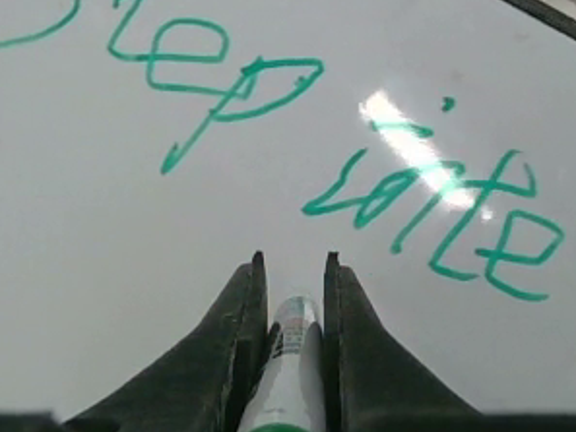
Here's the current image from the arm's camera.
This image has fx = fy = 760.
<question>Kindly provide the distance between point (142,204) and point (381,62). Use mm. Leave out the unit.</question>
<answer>100</answer>
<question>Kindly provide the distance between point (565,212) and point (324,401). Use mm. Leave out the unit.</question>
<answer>172</answer>
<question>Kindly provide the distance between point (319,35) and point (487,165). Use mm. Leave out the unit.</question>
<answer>76</answer>
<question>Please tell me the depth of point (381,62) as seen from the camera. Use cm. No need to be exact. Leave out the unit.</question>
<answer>27</answer>
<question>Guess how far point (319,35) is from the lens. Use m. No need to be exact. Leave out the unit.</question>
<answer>0.27</answer>
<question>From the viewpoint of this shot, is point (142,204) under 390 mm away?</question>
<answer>yes</answer>
